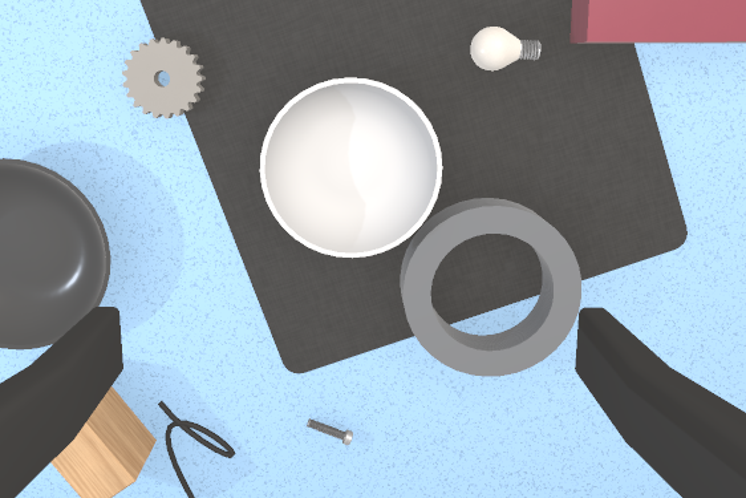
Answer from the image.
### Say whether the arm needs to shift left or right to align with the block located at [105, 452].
Left

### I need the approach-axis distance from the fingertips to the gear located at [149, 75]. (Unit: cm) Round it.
26 centimeters

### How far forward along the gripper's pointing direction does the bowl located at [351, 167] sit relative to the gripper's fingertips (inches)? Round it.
11 inches

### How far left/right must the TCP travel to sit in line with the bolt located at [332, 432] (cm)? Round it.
Left: 1 centimeter

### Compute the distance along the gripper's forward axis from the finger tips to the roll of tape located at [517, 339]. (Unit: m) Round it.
0.25 meters

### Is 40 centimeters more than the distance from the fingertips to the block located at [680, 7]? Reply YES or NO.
YES

